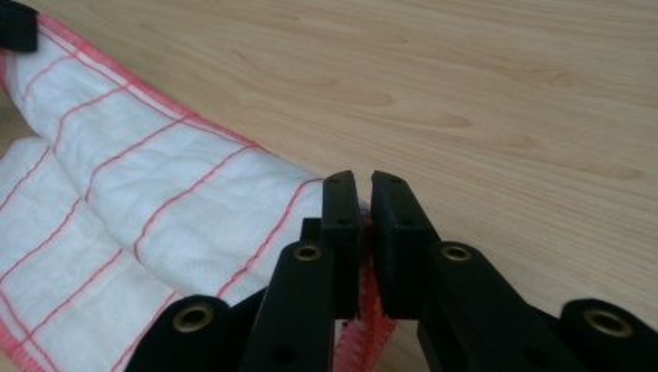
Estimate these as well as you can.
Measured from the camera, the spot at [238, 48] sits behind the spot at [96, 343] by 13.1 centimeters.
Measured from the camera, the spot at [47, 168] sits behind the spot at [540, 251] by 5.3 centimeters.
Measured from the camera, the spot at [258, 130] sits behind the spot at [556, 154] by 3.8 centimeters.
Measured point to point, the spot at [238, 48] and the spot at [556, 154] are 23.6 centimeters apart.
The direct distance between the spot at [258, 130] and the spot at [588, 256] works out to 18.6 centimeters.
